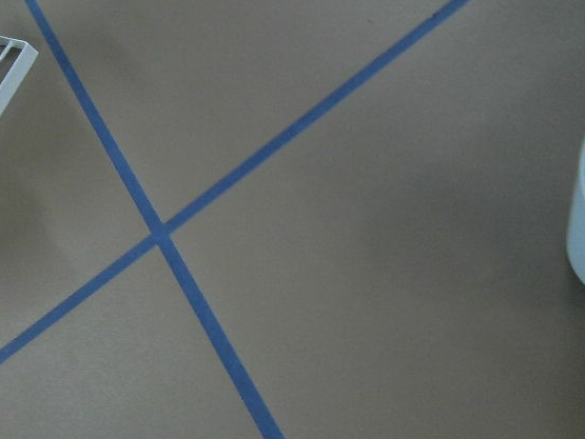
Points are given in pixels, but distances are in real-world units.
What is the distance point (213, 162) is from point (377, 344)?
0.165 m

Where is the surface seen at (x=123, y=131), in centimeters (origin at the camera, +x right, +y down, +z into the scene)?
(-13.0, -6.8, 37.6)

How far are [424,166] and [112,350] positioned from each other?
0.225m

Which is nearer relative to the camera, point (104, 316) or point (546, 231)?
point (546, 231)

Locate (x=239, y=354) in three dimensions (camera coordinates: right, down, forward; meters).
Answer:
(-0.031, 0.078, 0.285)

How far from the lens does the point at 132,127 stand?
37.4 centimetres

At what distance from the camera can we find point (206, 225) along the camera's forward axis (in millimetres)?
323

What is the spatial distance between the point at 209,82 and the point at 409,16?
0.150 meters

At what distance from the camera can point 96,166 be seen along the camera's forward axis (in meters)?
0.371

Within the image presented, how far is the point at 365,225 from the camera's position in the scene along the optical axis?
0.951 feet

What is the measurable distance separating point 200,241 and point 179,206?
0.032 m

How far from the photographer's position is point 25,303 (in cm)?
34.4

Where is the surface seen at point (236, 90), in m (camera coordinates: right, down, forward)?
(-0.041, -0.095, 0.357)

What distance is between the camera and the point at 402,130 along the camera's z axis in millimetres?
305

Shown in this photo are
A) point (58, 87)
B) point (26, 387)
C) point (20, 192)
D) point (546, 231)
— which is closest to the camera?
point (546, 231)

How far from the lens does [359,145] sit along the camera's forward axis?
1.017 feet

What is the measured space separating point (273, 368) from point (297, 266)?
6.0 cm

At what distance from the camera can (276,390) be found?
0.271 metres

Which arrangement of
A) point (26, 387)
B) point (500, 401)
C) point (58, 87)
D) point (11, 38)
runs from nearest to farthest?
point (500, 401)
point (26, 387)
point (58, 87)
point (11, 38)

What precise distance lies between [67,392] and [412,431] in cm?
21.2

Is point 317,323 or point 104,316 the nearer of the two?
point 317,323

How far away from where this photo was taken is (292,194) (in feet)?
1.024
